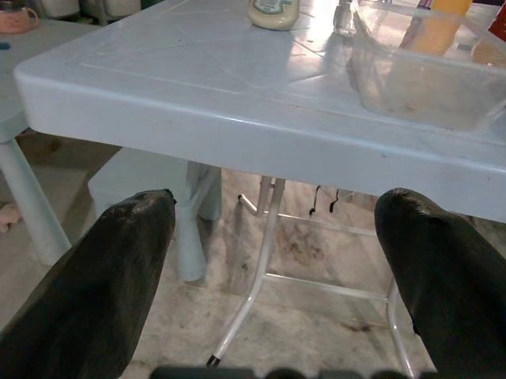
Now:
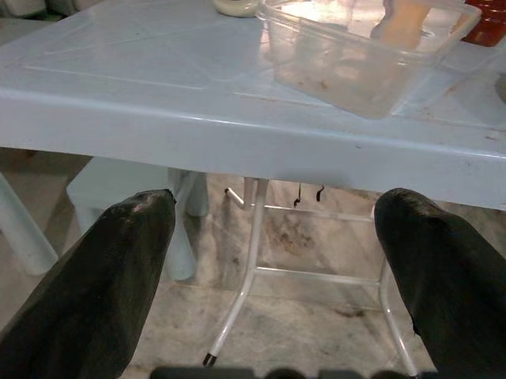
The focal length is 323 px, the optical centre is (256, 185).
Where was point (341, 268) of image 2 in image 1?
[350, 281]
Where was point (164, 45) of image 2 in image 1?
[204, 52]
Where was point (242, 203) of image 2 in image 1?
[255, 210]
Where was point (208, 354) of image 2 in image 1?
[212, 356]
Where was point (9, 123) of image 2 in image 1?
[68, 114]
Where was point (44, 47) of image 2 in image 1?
[97, 48]
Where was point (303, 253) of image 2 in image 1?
[312, 263]
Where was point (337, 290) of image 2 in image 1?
[344, 304]
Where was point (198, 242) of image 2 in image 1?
[209, 246]
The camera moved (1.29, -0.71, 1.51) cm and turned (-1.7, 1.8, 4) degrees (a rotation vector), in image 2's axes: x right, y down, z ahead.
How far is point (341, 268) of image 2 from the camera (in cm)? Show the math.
Match in image 1: (350, 281)
Lens distortion: small
Without the rotation = (350, 281) rotated by (1.7, -1.8, -4) degrees = (344, 264)
Shift in y = 264 - 268 = -4 px, too small to triangulate
Depth by eye ≈ 100.8 cm
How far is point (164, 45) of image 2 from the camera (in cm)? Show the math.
Match in image 1: (204, 52)
Lens distortion: small
Without the rotation = (204, 52) rotated by (1.7, -1.8, -4) degrees = (183, 44)
Shift in x = 183 - 164 = 19 px
Pixels from centre = 183 - 256 = -73 px
Depth = (focal length * move right - pixels from centre * move ahead) / shift = (323 * 1.29 - (-73) * 1.51) / 19 = (416.67 - (-110.23)) / 19 = 526.9 / 19 = 27.7 cm
